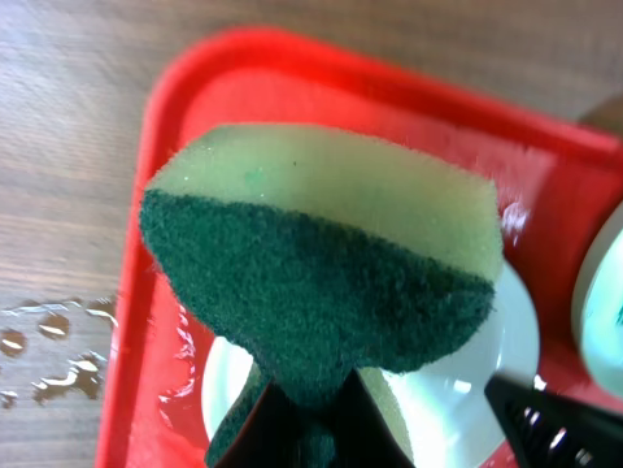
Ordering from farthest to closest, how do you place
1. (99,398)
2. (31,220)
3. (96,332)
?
(96,332), (31,220), (99,398)

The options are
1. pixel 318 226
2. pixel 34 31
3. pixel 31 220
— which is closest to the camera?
pixel 318 226

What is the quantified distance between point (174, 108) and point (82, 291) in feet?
0.33

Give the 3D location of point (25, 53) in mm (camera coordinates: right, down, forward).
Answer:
(-117, -74, 173)

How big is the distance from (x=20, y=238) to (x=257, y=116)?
0.12 meters

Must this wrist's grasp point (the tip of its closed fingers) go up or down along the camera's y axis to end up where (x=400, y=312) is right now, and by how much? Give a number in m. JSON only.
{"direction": "up", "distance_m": 0.021}

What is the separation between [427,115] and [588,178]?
0.10 metres

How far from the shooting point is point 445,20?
0.20m

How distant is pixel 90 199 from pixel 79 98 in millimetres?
44

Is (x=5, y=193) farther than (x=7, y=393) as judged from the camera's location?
No

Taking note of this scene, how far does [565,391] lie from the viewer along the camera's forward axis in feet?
0.26

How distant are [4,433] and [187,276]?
3.6 centimetres

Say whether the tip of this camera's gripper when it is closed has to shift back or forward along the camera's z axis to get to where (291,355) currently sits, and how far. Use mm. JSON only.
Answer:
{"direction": "back", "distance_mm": 19}

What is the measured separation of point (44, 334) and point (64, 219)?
0.06m

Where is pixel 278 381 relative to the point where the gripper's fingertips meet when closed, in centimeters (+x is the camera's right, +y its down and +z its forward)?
(-0.7, -0.7, -1.7)

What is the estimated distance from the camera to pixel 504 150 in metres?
0.22

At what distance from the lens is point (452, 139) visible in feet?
0.69

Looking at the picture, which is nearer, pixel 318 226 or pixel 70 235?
pixel 318 226

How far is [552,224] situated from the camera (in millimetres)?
234

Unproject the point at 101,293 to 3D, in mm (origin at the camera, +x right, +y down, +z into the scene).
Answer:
(-103, 29, 207)

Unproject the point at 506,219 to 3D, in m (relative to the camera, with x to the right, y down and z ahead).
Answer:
(0.107, -0.008, 0.229)

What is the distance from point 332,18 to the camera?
18.7 centimetres

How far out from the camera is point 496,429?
273mm

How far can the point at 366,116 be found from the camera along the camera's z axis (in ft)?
0.66

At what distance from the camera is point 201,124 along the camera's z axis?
0.19m

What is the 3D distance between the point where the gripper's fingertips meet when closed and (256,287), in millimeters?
35

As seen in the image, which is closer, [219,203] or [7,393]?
[219,203]
